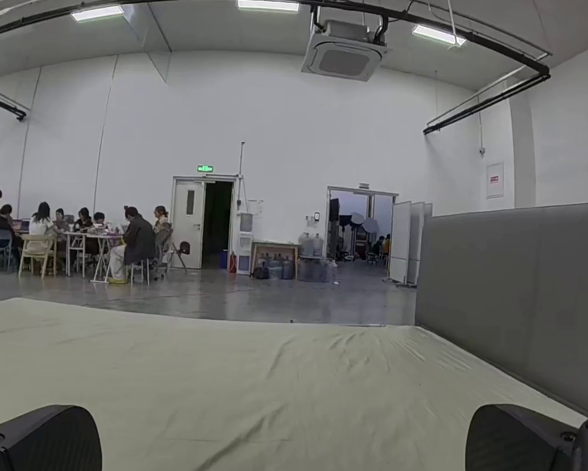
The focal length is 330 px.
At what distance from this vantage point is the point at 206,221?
24.498 feet

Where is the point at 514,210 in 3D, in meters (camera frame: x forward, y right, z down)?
(0.867, 0.680, -0.085)

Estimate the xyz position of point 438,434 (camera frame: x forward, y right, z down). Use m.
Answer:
(0.525, 0.290, 0.385)

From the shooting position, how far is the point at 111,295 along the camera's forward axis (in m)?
3.826

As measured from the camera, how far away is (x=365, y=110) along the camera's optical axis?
7.647m

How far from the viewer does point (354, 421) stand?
58.8cm

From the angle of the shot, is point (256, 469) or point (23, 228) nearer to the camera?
point (256, 469)

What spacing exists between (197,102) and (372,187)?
4.620 meters

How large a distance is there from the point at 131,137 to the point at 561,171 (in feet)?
32.932

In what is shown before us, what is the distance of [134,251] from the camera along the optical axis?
457.2cm

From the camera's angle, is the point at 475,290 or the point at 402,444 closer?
the point at 402,444

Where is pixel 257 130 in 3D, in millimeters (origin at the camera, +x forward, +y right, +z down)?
(7343, -820, -2433)

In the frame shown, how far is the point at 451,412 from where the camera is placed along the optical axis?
606 mm

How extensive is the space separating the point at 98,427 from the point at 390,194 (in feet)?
25.883

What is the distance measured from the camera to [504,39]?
191.49 inches

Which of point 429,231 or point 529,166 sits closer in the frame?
point 429,231

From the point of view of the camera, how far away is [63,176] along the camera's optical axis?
6666 mm

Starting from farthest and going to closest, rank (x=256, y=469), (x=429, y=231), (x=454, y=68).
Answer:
(x=454, y=68)
(x=429, y=231)
(x=256, y=469)

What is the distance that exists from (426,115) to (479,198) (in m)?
2.622

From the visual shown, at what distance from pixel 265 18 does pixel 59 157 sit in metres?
5.853

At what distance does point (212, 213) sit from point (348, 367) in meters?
6.961

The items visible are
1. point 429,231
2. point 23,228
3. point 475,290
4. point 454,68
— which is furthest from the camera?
point 454,68

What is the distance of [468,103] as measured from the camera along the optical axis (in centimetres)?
790.2
